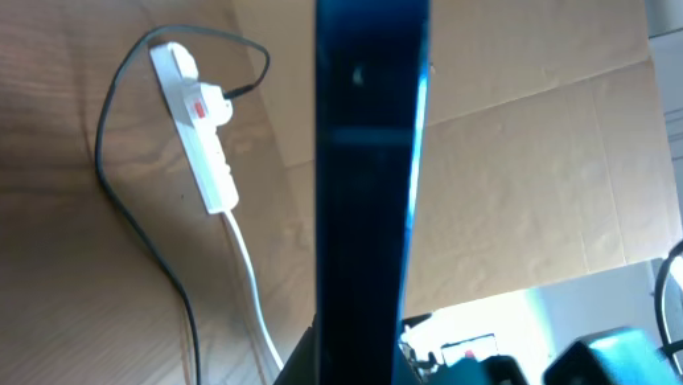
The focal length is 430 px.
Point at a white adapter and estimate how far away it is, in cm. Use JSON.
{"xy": [197, 103], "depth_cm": 48.8}
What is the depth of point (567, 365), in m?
0.169
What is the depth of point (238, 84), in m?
0.797
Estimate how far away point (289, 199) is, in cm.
93.7
